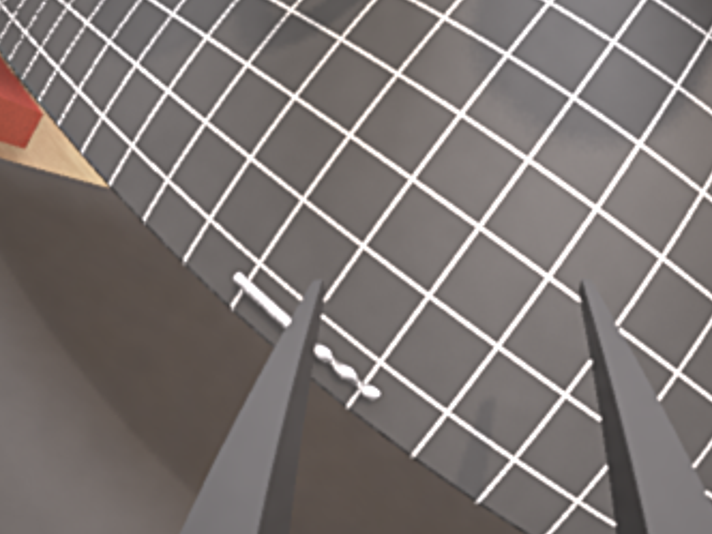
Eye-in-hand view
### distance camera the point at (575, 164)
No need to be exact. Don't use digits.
six inches

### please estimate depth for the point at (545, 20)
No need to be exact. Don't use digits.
six inches

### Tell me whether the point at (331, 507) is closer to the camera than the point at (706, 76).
no

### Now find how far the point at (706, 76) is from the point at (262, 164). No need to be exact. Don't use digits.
six inches

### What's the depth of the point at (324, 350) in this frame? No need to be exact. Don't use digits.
six inches

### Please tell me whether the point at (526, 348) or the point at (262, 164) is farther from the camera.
the point at (262, 164)

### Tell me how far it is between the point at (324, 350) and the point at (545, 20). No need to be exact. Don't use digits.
five inches

